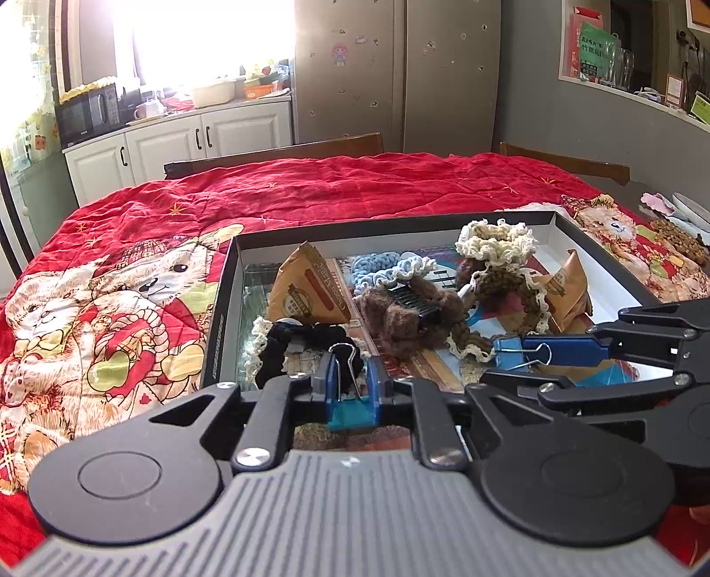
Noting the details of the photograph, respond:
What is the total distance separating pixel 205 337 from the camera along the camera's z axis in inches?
8.32

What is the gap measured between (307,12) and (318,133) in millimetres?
522

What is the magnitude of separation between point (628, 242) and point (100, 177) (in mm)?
2140

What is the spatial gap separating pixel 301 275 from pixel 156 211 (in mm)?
313

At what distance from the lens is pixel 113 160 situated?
1.362m

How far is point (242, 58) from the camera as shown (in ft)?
5.196

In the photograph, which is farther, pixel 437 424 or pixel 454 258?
pixel 454 258

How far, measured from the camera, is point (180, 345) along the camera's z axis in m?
0.207

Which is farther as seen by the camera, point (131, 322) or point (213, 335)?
point (131, 322)

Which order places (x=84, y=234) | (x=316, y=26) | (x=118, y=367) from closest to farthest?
(x=118, y=367)
(x=84, y=234)
(x=316, y=26)

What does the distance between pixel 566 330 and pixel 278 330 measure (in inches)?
7.89

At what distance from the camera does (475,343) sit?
7.42 inches

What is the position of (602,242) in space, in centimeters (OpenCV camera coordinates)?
(31.5, -5.0, 32.6)

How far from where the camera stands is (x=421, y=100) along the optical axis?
1.224 metres

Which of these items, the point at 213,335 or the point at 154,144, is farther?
the point at 154,144

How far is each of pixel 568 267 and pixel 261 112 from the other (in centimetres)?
161.8

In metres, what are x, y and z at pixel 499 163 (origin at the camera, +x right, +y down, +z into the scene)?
(0.276, -0.222, 0.547)

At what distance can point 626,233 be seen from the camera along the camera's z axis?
0.347 meters

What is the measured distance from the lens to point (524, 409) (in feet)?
0.256

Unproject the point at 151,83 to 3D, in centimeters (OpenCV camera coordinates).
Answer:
(-124.9, -123.5, 149.5)

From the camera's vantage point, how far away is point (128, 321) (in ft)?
0.739

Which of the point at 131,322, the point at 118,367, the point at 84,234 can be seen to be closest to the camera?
the point at 118,367

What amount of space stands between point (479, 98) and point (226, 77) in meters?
1.323
